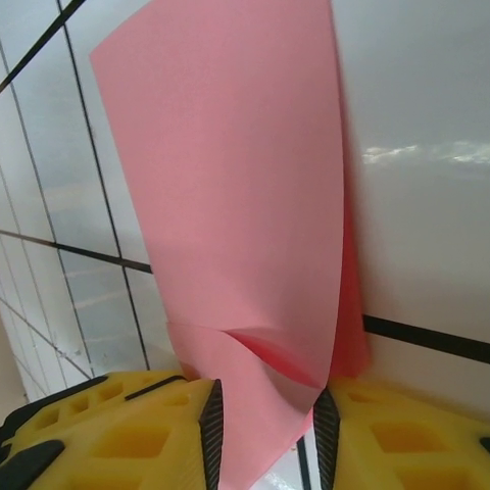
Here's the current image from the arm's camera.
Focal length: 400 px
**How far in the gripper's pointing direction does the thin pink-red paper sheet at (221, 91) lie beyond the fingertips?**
40mm

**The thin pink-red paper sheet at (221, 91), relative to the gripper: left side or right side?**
left

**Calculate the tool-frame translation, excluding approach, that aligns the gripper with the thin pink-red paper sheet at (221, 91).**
left by 12mm, up by 63mm

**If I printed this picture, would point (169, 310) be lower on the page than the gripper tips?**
no

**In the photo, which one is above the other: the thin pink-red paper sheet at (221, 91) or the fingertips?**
the thin pink-red paper sheet at (221, 91)

